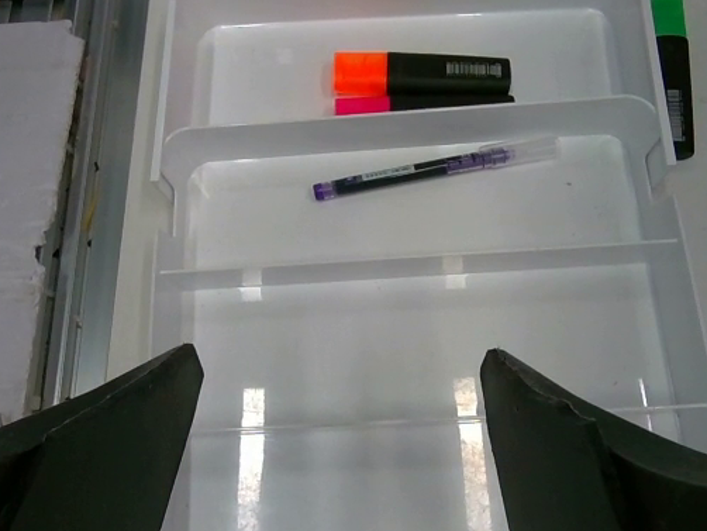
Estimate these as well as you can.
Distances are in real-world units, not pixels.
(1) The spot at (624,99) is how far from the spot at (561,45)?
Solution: About 75 mm apart.
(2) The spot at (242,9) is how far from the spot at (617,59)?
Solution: About 235 mm apart.
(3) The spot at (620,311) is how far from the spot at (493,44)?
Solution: About 182 mm apart.
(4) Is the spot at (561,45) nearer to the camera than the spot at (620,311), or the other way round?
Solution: Looks like the spot at (620,311).
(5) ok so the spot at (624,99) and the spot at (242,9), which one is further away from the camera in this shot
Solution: The farther one is the spot at (242,9).
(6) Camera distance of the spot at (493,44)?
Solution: It's about 352 mm away.
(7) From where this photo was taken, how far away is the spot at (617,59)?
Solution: Maybe 342 mm.
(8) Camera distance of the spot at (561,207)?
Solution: Approximately 313 mm.
